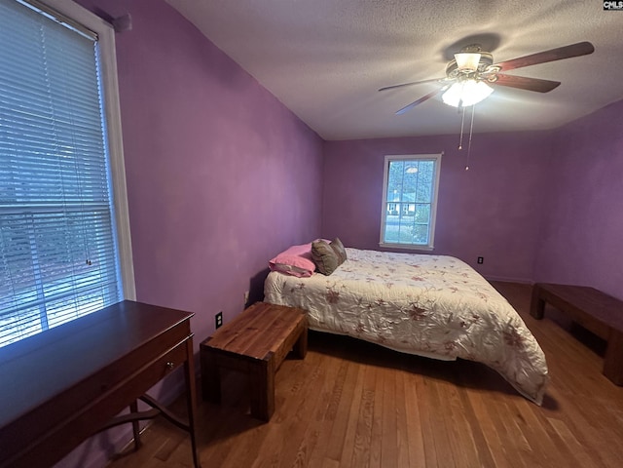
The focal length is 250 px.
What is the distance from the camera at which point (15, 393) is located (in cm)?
63

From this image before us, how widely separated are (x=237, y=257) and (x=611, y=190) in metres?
3.87

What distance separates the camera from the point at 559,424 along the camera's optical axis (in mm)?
1533

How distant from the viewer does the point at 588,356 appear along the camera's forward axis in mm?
2188

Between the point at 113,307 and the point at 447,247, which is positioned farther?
the point at 447,247

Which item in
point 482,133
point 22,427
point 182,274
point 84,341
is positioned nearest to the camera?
point 22,427

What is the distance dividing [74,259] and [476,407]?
8.00 ft

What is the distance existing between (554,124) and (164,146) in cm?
465

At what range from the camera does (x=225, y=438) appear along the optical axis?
144 cm

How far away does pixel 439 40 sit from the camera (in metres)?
1.67

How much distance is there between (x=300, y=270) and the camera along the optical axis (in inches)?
91.9

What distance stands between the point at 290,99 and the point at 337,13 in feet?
4.43

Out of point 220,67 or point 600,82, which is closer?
point 220,67

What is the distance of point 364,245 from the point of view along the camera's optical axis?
460cm

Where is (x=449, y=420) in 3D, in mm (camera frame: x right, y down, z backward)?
(851, 1152, -1567)

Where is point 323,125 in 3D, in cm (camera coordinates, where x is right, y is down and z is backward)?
(17, -156, -363)

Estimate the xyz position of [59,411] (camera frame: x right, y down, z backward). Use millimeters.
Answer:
(-661, 466, -666)

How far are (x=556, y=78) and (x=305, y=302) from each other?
286 cm

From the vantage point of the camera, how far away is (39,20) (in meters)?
0.98

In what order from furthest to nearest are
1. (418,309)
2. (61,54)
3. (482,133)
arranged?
(482,133)
(418,309)
(61,54)

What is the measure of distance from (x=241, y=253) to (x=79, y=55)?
1567mm

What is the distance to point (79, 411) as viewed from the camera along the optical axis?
0.71 metres

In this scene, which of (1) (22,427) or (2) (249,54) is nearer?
(1) (22,427)
